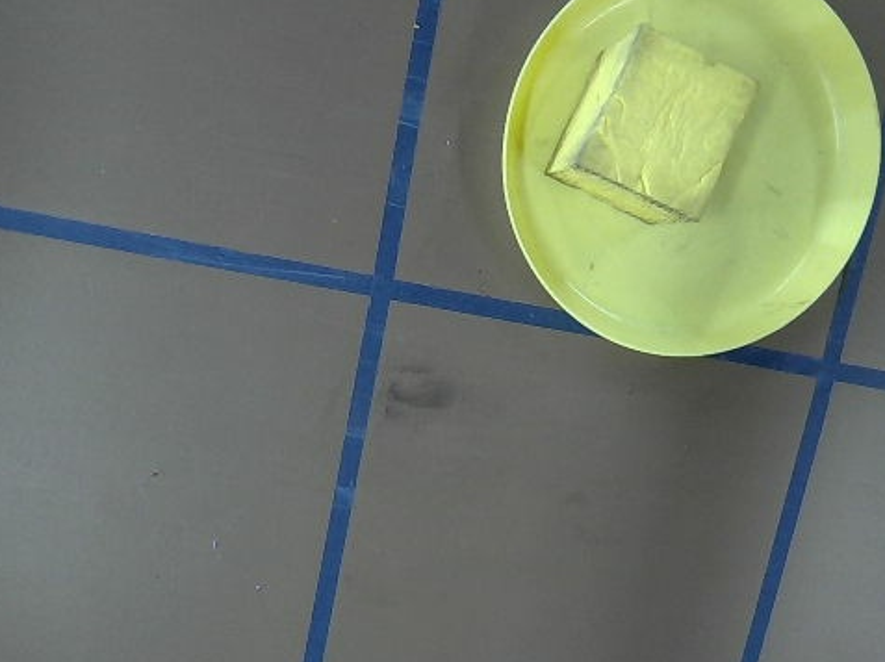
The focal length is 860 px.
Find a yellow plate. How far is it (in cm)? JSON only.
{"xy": [705, 286], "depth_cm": 42.9}
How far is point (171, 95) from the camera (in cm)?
38.7
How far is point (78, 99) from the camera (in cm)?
38.3
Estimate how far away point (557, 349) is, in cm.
43.0
